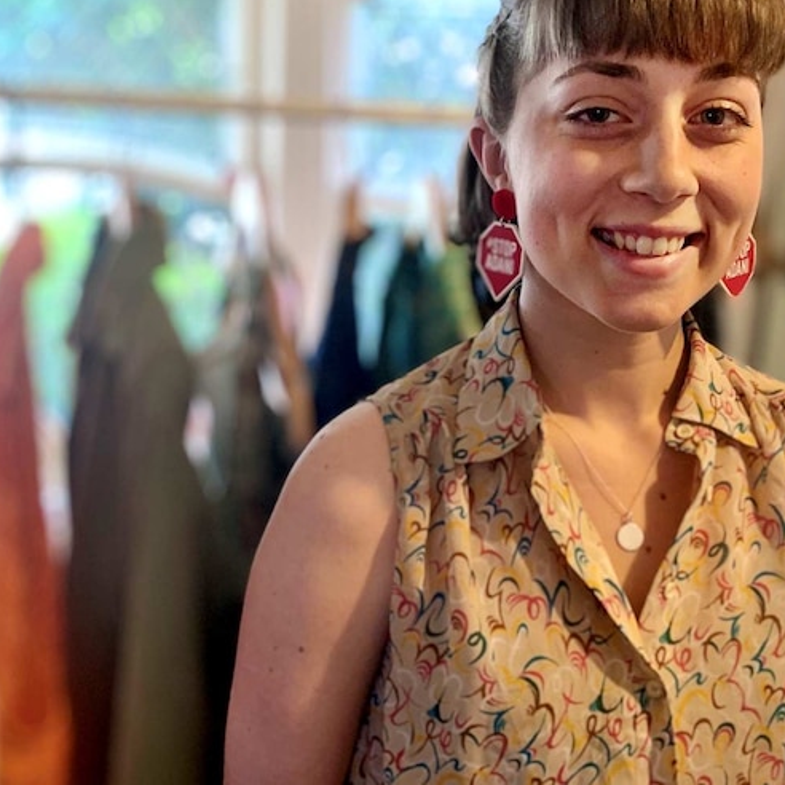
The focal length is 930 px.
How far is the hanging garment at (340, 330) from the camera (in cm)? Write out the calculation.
Edge pixels: (344, 239), (345, 410)
Actual size ≈ 18.4 cm
Size in the image = √((345 - 344)² + (410 - 239)²) = 171 px
Distance from the camera = focal length · actual size / size in the image = 930 · 18.4 / 171 = 100.1 cm
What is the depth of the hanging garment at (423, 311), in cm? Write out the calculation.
Edge pixels: (408, 237), (388, 383)
Actual size ≈ 15.1 cm
Size in the image = √((408 - 388)² + (383 - 237)²) = 147 px
Distance from the camera = focal length · actual size / size in the image = 930 · 15.1 / 147 = 95.5 cm
